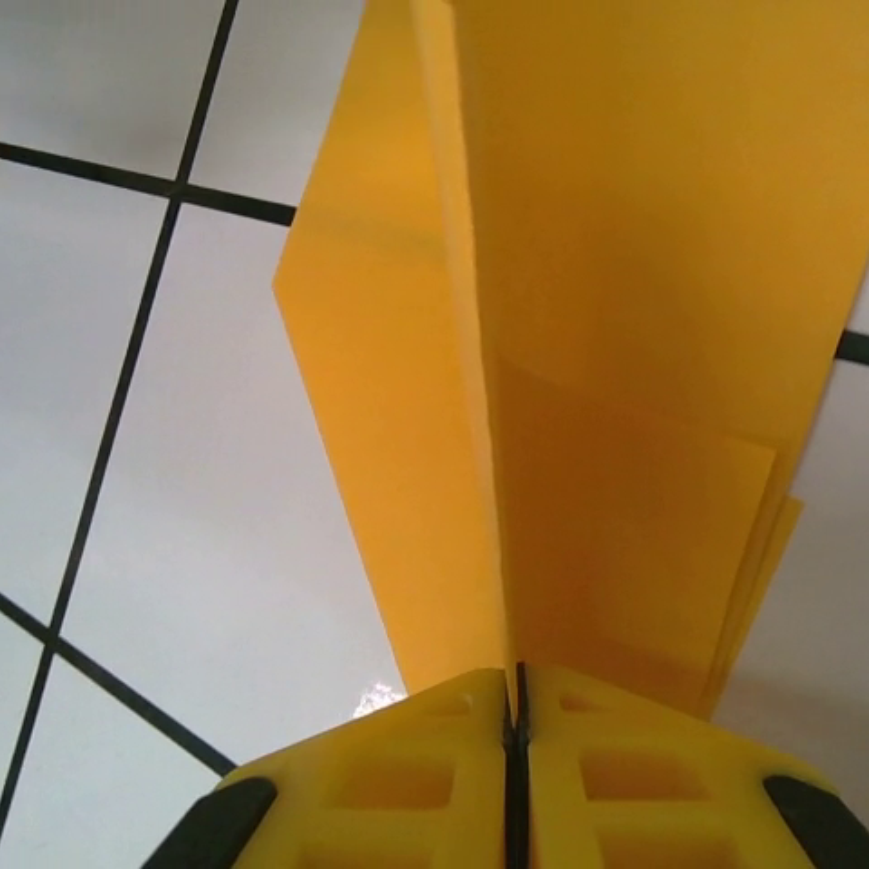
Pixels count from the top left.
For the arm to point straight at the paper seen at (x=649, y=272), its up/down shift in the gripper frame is 4.9 centimeters up.
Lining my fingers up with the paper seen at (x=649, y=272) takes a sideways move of 1.9 centimeters right.
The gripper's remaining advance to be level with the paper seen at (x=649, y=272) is 3.4 centimeters.
